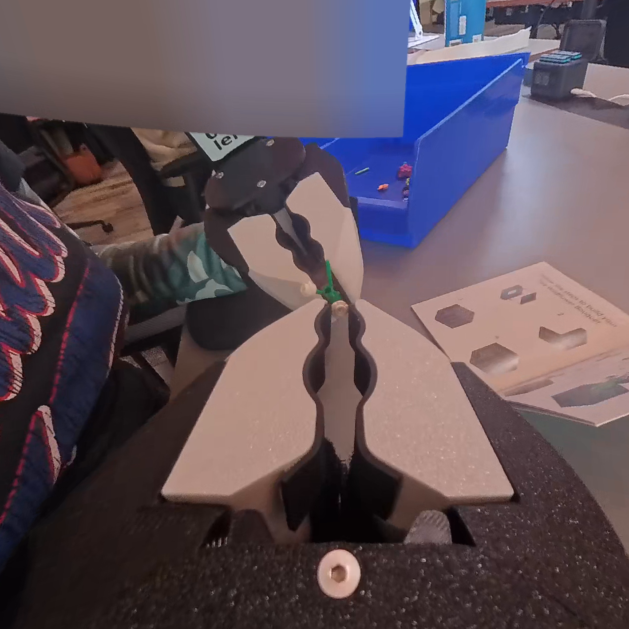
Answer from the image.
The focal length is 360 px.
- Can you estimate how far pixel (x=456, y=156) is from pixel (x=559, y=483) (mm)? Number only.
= 349
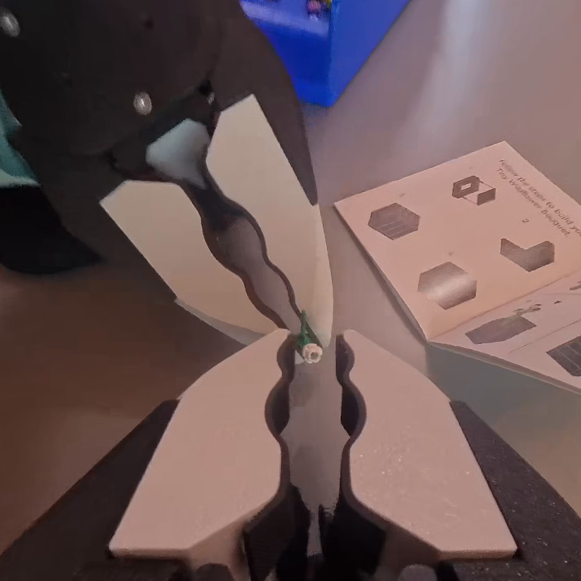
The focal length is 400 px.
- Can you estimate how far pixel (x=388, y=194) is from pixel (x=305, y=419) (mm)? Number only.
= 143
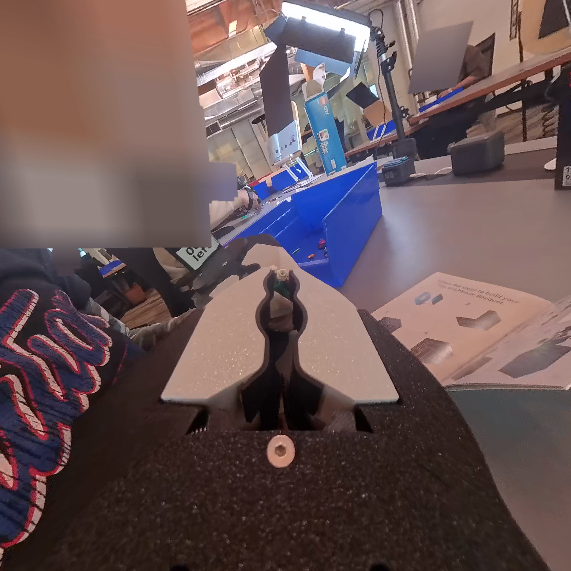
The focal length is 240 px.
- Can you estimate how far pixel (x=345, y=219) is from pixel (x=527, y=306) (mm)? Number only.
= 210
